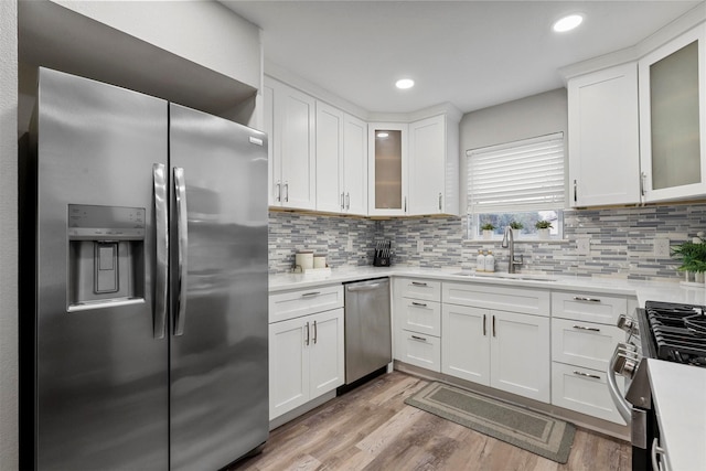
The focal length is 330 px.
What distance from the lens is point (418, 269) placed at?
317 centimetres

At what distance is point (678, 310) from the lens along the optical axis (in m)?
1.26

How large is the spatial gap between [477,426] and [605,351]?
2.95 feet

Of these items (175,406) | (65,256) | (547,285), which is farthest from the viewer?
(547,285)

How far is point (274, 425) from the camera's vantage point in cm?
205

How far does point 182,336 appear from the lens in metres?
1.41

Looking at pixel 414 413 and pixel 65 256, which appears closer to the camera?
pixel 65 256

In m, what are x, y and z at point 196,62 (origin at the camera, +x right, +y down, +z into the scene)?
(-0.76, -0.85, 1.62)

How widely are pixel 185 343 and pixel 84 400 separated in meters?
0.36

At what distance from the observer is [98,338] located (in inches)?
46.7

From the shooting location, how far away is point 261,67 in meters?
1.93

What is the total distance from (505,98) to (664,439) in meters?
3.00

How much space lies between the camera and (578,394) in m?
2.08

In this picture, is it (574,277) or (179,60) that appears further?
(574,277)

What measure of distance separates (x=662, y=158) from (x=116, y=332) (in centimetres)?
300

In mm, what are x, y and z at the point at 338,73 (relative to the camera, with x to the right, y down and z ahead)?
(-111, -1213, 2473)

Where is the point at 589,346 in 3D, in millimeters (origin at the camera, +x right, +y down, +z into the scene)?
(1460, 687, 2039)

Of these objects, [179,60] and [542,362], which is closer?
[179,60]

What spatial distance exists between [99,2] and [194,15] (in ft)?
1.35

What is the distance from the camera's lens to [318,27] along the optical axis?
1921mm

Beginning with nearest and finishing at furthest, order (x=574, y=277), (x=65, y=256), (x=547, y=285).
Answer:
1. (x=65, y=256)
2. (x=547, y=285)
3. (x=574, y=277)

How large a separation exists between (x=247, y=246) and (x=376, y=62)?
1.58 meters

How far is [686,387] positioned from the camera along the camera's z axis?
2.08 feet
